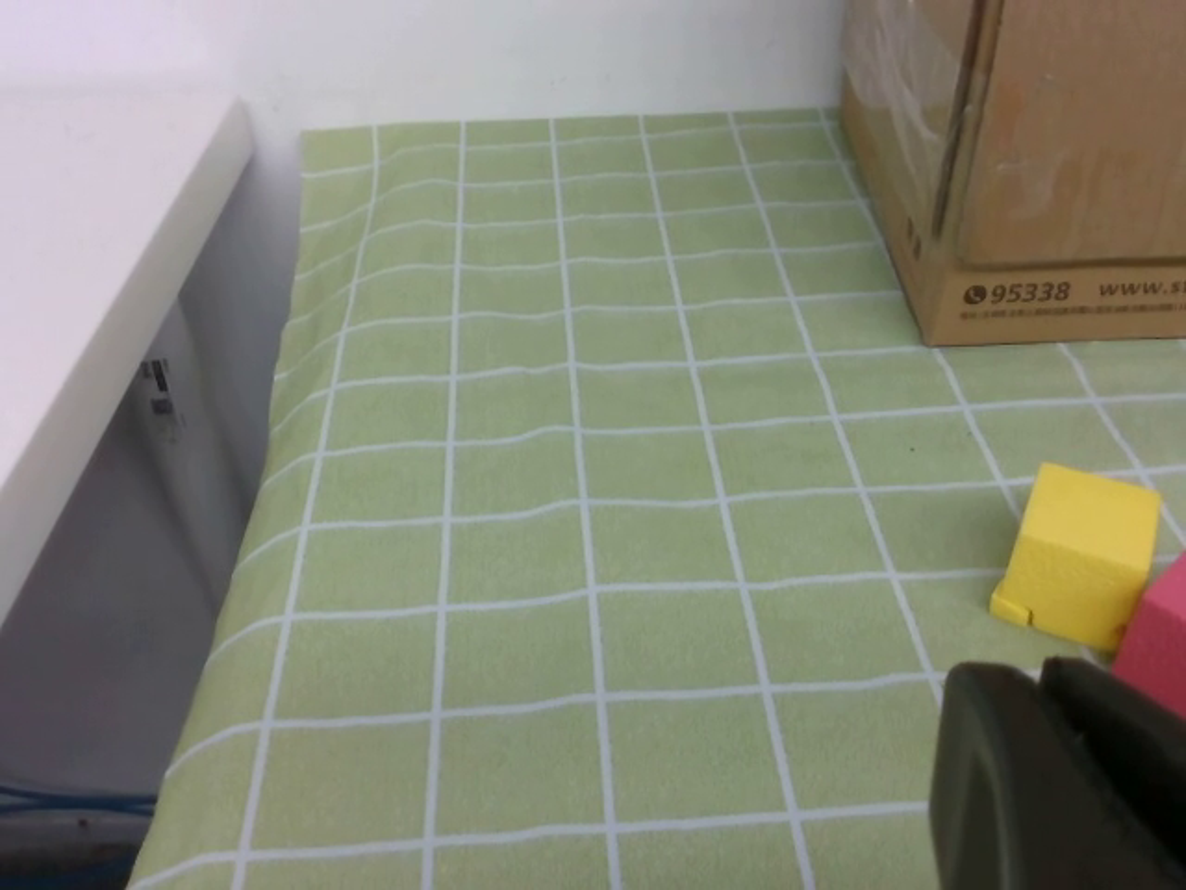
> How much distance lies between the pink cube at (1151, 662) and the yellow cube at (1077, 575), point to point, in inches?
1.2 in
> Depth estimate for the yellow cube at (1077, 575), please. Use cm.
32.7 cm
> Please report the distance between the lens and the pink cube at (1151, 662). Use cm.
31.8 cm
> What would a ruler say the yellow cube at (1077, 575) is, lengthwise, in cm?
4.9 cm
